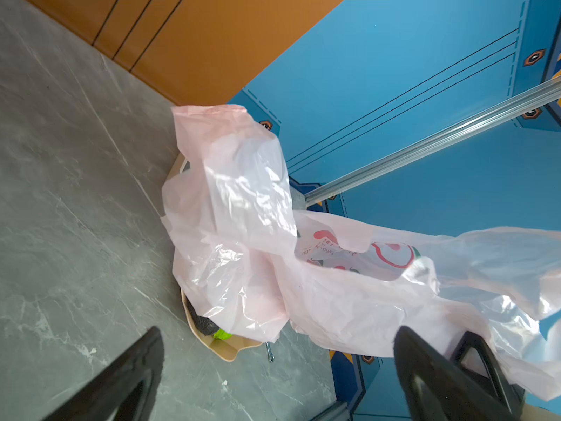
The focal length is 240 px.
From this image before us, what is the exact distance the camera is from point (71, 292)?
32.6 cm

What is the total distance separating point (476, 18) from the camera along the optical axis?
52.6 centimetres

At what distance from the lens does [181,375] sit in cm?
40.7

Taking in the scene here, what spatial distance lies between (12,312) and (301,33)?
641 mm

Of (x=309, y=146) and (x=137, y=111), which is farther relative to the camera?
(x=309, y=146)

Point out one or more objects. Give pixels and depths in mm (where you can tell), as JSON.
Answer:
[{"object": "blackish avocado", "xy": [201, 320]}, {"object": "small metal wrench", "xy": [270, 353], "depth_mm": 587}]

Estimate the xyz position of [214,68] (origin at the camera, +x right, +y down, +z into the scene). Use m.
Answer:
(-0.157, -0.316, 0.556)

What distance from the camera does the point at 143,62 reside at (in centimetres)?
52.4

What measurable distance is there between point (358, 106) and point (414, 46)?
0.186 meters

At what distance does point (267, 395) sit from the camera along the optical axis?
543mm

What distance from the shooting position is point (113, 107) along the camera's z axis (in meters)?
0.452

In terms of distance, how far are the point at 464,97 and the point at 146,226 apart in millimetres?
930

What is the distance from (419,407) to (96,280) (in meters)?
0.422

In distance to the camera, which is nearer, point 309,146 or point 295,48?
point 295,48

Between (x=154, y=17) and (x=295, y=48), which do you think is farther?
(x=295, y=48)

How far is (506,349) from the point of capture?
246 millimetres

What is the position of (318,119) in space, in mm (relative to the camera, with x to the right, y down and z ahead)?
(118, -269, 734)

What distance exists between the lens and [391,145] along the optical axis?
884 millimetres
